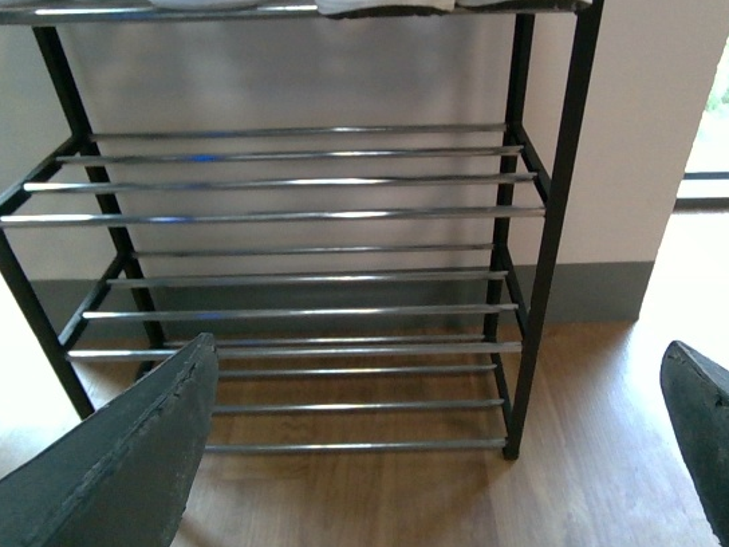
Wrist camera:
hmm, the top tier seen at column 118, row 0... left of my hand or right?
Left
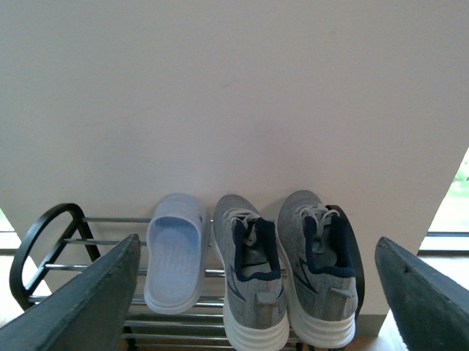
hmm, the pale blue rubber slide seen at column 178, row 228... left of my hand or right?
Left
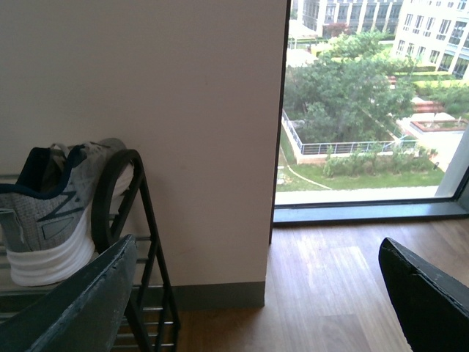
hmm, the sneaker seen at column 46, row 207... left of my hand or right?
Left
